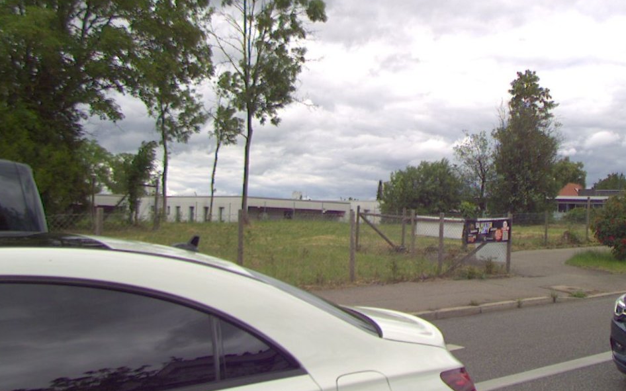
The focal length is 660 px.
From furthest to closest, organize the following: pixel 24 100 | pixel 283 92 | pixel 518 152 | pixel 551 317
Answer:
pixel 518 152
pixel 283 92
pixel 24 100
pixel 551 317

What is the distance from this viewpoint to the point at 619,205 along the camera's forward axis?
1692 centimetres

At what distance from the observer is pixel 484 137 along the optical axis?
59.1 m

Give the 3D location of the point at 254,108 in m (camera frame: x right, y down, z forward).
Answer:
(-2.77, -4.07, 32.55)

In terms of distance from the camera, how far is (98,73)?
28.1 metres

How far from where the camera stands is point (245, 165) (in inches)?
1323

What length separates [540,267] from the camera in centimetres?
1617

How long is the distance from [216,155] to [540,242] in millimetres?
23391

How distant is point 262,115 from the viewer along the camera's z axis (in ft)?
109

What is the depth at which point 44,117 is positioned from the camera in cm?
2647

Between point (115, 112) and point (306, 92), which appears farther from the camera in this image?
point (306, 92)

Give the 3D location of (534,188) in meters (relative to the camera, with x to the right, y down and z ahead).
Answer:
(19.83, -0.64, 57.11)

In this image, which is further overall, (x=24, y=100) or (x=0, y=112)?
(x=24, y=100)

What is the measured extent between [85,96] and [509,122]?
42419mm

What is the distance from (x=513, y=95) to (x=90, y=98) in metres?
49.0

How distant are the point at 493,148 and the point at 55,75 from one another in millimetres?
41404

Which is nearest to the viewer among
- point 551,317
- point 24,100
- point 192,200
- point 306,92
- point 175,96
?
point 551,317

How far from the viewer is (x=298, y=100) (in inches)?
1357

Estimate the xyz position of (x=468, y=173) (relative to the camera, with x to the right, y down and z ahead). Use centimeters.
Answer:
(1430, -198, 5909)

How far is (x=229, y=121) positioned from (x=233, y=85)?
263 cm

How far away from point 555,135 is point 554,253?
49056mm

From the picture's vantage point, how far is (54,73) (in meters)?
26.3

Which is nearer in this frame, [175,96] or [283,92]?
[283,92]
